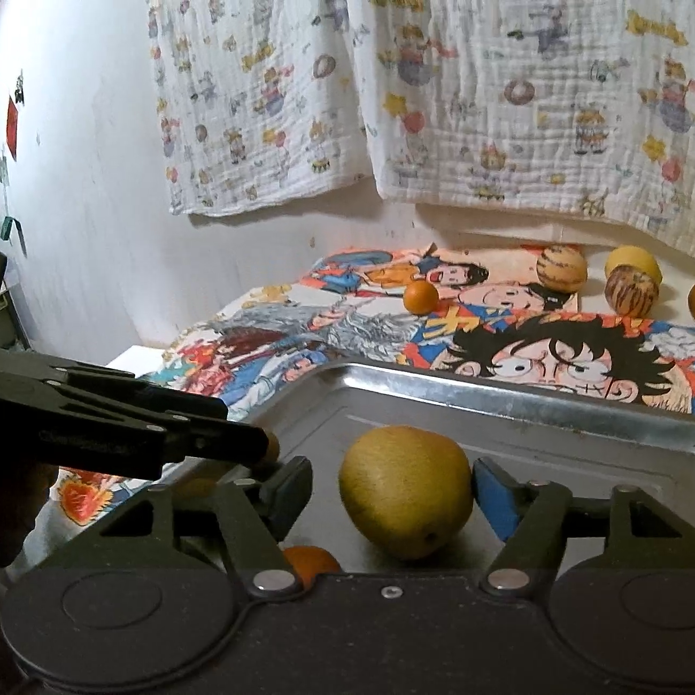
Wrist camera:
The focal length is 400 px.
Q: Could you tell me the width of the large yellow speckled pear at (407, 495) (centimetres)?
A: 4.9 centimeters
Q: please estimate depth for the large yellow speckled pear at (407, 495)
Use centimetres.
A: 13.7 centimeters
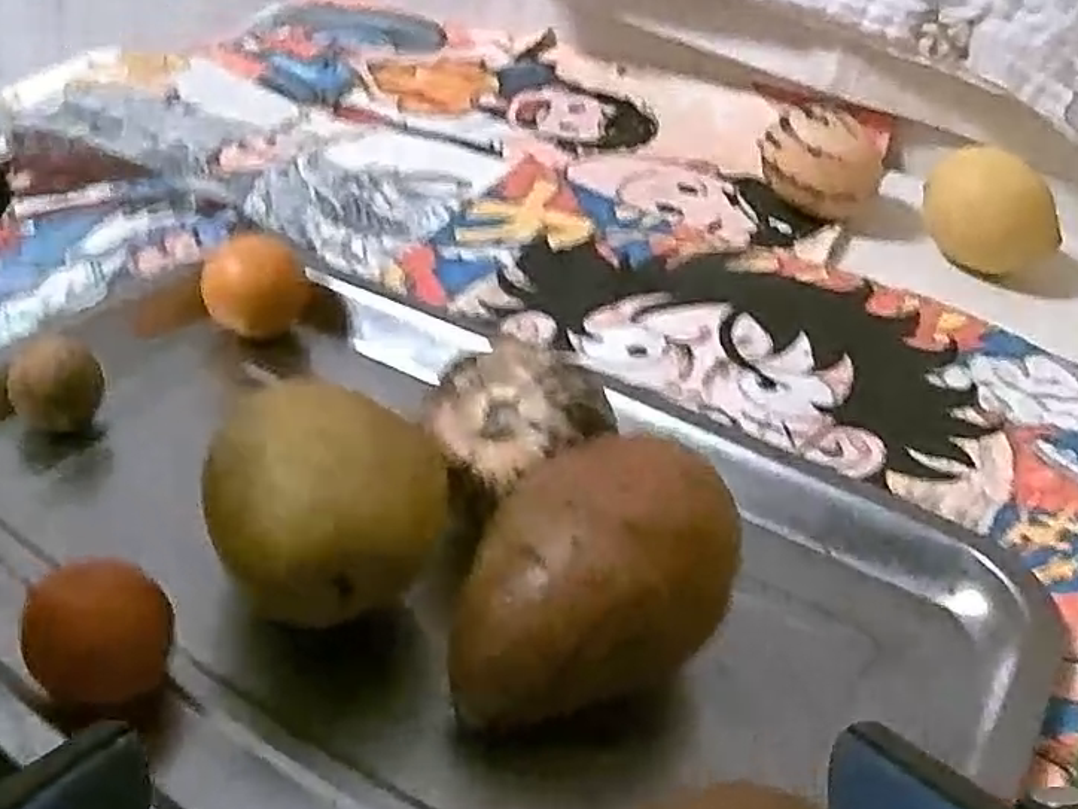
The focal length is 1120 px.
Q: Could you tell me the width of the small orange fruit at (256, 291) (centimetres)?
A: 3.5 centimeters
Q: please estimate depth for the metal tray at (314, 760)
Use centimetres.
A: 23.1 centimeters
